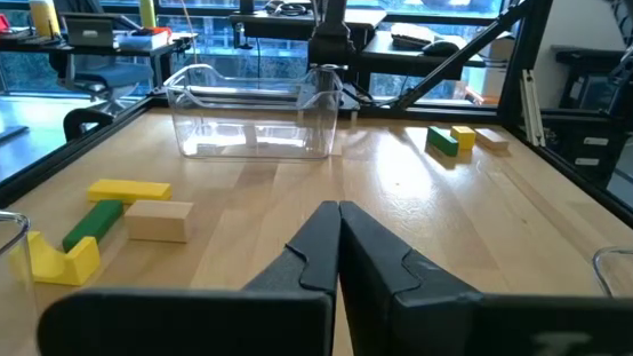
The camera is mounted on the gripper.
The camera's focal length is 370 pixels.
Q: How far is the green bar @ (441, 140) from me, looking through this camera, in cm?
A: 62.5 centimeters.
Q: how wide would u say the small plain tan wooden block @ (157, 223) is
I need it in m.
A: 0.039 meters.
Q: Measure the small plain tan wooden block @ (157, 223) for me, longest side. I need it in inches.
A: 2.5 inches.
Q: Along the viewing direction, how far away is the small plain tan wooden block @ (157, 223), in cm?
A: 37.1 centimeters.
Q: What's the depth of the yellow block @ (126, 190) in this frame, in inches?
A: 17.2 inches.
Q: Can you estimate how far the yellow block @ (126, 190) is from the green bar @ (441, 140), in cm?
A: 48.7 centimeters.
